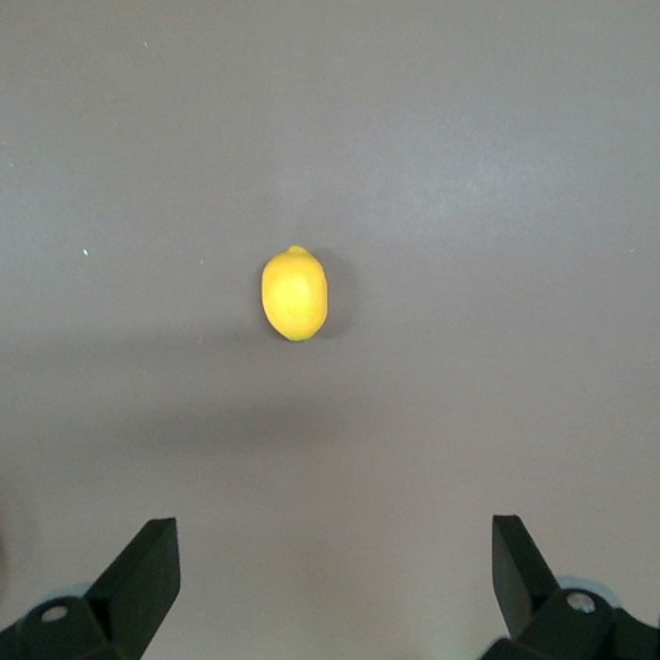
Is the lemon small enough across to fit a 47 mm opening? No.
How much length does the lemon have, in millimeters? 90
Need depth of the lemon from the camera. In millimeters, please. 495
